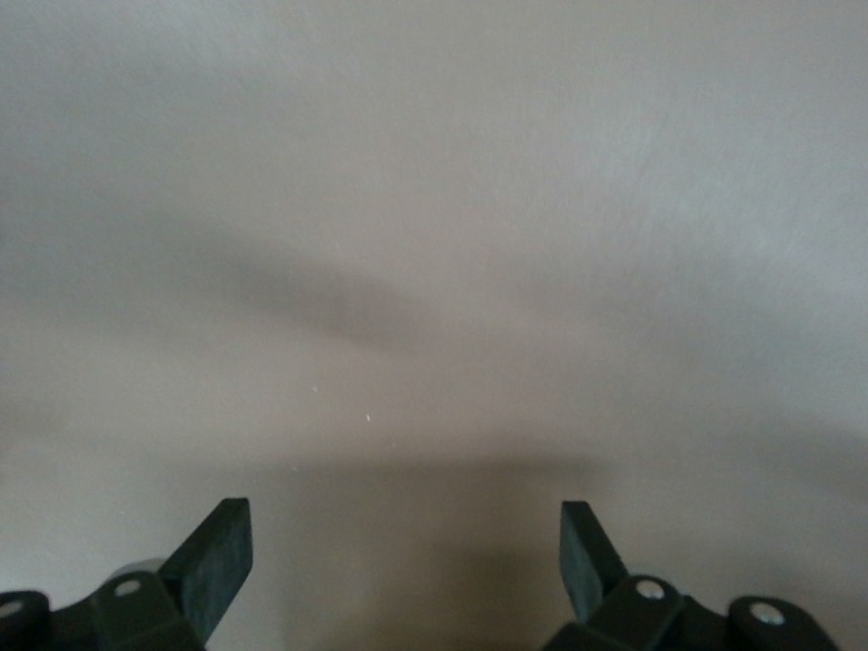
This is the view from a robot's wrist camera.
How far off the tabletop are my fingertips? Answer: 14.6 centimeters
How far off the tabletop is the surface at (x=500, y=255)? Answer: 0.0 centimeters
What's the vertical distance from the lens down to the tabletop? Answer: 27.9 centimeters
